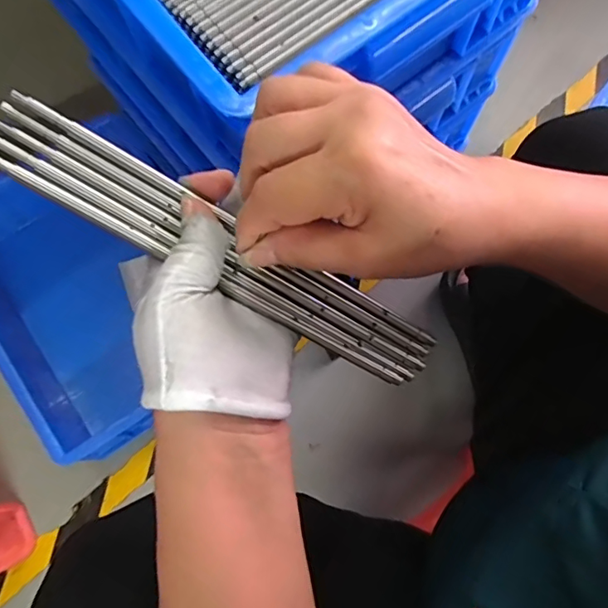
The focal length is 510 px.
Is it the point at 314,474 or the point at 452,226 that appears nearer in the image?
the point at 452,226

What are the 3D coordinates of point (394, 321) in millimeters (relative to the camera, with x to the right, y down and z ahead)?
(53, 10, 298)

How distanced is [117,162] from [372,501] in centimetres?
59.5

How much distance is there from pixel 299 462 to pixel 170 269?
0.54 meters

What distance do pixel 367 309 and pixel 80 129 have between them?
0.572 feet

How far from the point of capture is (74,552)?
0.33 meters

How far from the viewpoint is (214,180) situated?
0.27 meters

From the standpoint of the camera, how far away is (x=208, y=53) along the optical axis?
0.35 meters

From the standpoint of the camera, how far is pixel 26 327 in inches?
30.46

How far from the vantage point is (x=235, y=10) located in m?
0.35

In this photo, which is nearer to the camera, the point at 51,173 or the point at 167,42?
the point at 51,173

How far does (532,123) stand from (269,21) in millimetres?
639

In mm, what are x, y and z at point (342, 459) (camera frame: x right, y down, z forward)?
(56, 225, 732)

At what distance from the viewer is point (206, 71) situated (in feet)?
0.97

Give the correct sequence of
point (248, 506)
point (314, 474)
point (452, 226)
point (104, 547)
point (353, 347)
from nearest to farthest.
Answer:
point (452, 226)
point (248, 506)
point (353, 347)
point (104, 547)
point (314, 474)

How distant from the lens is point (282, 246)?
0.24 m

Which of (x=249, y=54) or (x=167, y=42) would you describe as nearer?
(x=167, y=42)

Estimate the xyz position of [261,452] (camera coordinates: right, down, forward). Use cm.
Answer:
(-2.0, 7.1, 24.4)

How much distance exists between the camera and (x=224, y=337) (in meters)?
0.24

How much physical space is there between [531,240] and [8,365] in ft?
2.19

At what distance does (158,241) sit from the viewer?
0.27 metres

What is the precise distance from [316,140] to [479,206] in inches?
3.02

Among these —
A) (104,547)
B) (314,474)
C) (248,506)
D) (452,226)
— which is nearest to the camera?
(452,226)
